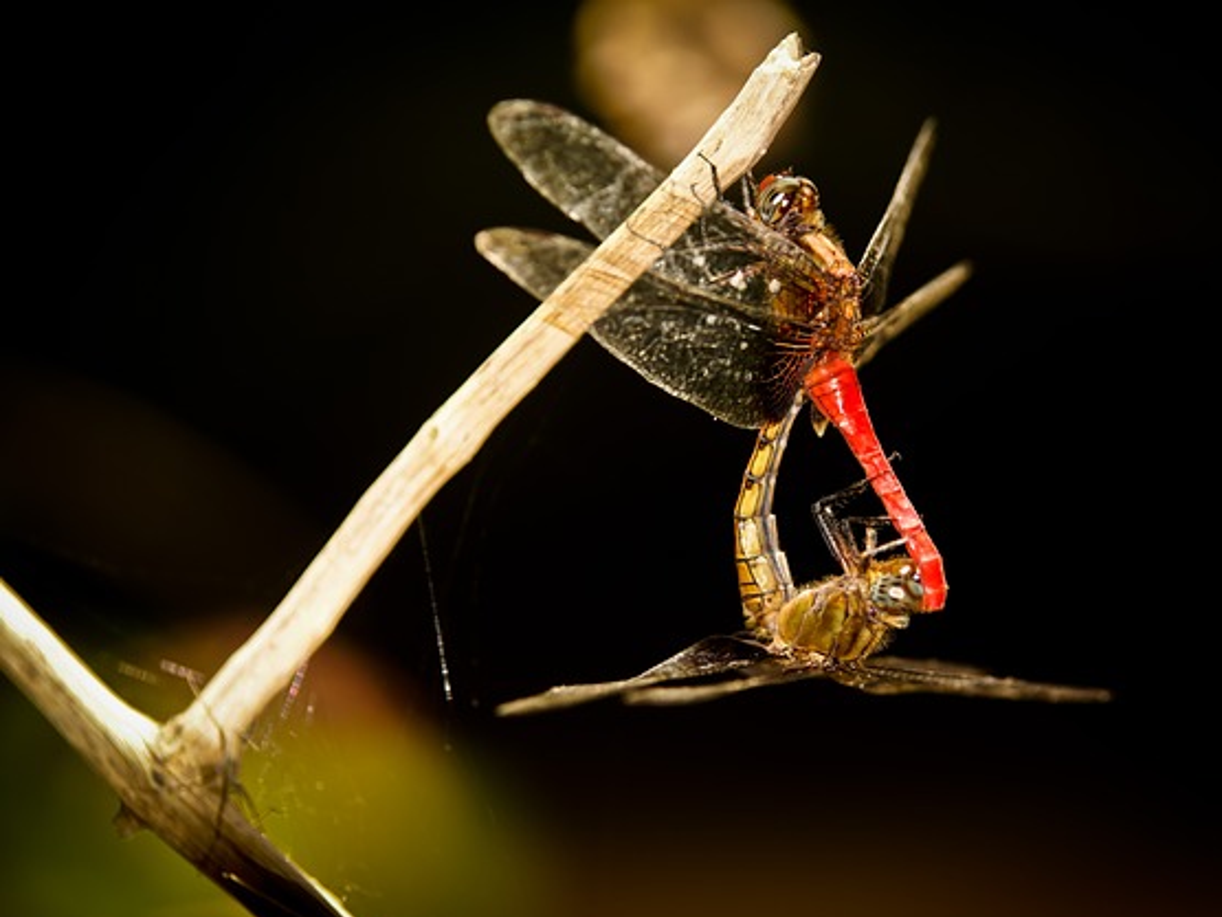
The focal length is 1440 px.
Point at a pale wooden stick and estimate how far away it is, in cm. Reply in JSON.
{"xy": [482, 418], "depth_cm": 13.6}
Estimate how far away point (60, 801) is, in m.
0.190
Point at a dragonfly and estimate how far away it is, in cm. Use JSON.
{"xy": [805, 619], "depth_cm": 14.3}
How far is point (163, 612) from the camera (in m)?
0.194
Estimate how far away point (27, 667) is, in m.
0.133
